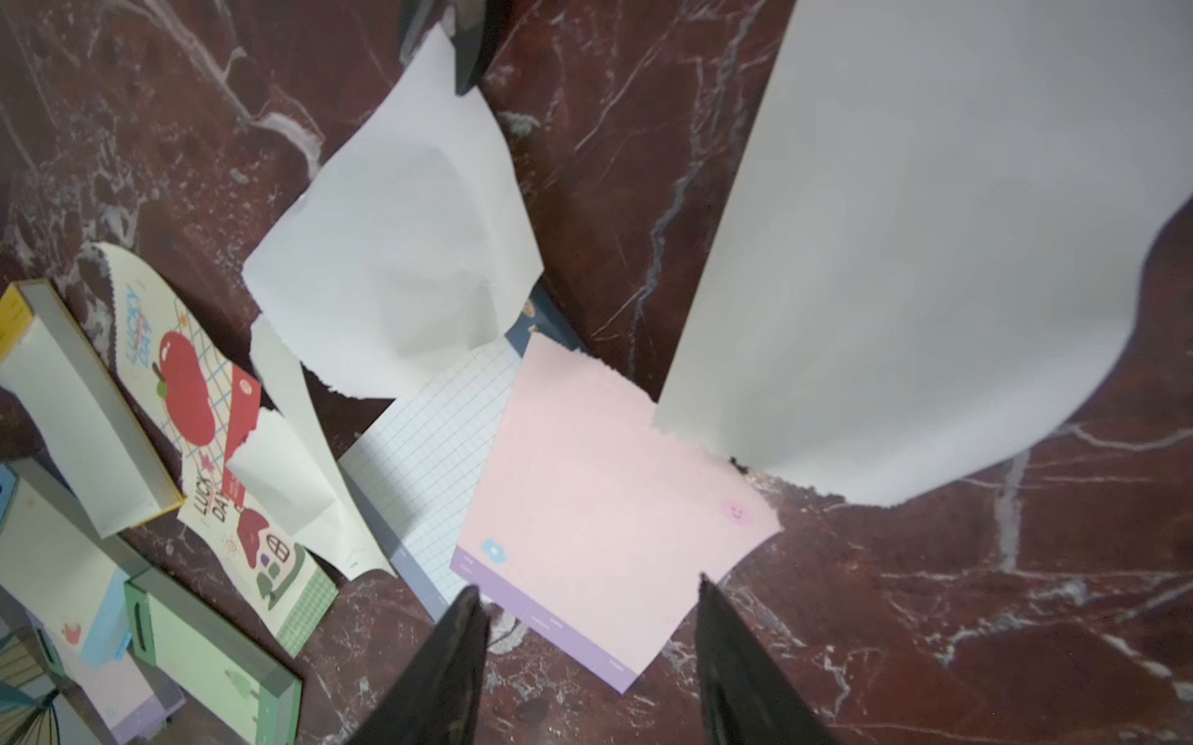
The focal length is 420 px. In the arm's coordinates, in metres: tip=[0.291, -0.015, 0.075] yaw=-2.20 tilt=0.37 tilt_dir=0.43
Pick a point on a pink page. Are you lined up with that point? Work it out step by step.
Pink page: at (606, 510)
Where the gripper would land: (638, 481)
Error right in the image ~ -0.011 m
Error up in the image ~ -0.014 m
Image right, in the arm's axes = (cos(yaw), sin(yaw)) = (cos(-2.20), sin(-2.20)) = (-0.589, -0.808)
Image up, in the arm's axes = (-sin(yaw), cos(yaw)) = (0.808, -0.589)
Move = error right * image right + error up * image up = -0.011 * (-0.589, -0.808) + (-0.014) * (0.808, -0.589) = (-0.005, 0.017) m
New position = tip + move = (0.291, -0.015) + (-0.005, 0.017) = (0.286, 0.002) m
Distance to move = sqrt((-0.005)**2 + 0.017**2) = 0.018 m
Lined up (within 0.02 m)? 0.018 < 0.02, so yes
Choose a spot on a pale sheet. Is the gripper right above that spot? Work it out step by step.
Pale sheet: at (391, 272)
Where the gripper would land: (638, 481)
Error right in the image ~ -0.089 m
Error up in the image ~ 0.063 m
Image right, in the arm's axes = (cos(yaw), sin(yaw)) = (cos(-2.20), sin(-2.20)) = (-0.589, -0.808)
Image up, in the arm's axes = (-sin(yaw), cos(yaw)) = (0.808, -0.589)
Move = error right * image right + error up * image up = -0.089 * (-0.589, -0.808) + 0.063 * (0.808, -0.589) = (0.103, 0.035) m
New position = tip + move = (0.291, -0.015) + (0.103, 0.035) = (0.394, 0.020) m
Distance to move = sqrt(0.103**2 + 0.035**2) = 0.109 m
Lined up (within 0.02 m)? 0.109 >= 0.02, so no
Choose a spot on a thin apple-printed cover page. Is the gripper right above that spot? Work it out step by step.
Thin apple-printed cover page: at (196, 394)
Where the gripper would land: (638, 481)
Error right in the image ~ -0.238 m
Error up in the image ~ -0.003 m
Image right, in the arm's axes = (cos(yaw), sin(yaw)) = (cos(-2.20), sin(-2.20)) = (-0.589, -0.808)
Image up, in the arm's axes = (-sin(yaw), cos(yaw)) = (0.808, -0.589)
Move = error right * image right + error up * image up = -0.238 * (-0.589, -0.808) + (-0.003) * (0.808, -0.589) = (0.138, 0.194) m
New position = tip + move = (0.291, -0.015) + (0.138, 0.194) = (0.429, 0.179) m
Distance to move = sqrt(0.138**2 + 0.194**2) = 0.238 m
Lined up (within 0.02 m)? 0.238 >= 0.02, so no
